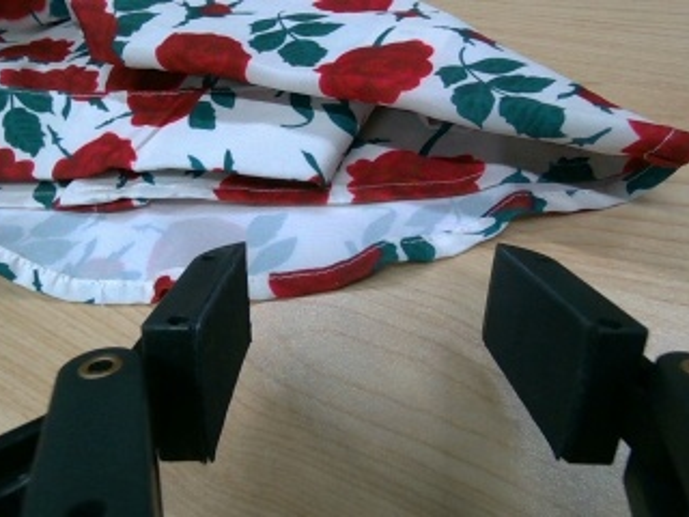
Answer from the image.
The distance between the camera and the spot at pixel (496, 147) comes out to 149 mm.
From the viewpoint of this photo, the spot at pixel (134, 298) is 134 mm away.
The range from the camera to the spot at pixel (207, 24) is 160 mm.
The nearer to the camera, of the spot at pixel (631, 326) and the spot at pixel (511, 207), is the spot at pixel (631, 326).
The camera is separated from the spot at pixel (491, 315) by 96 mm.
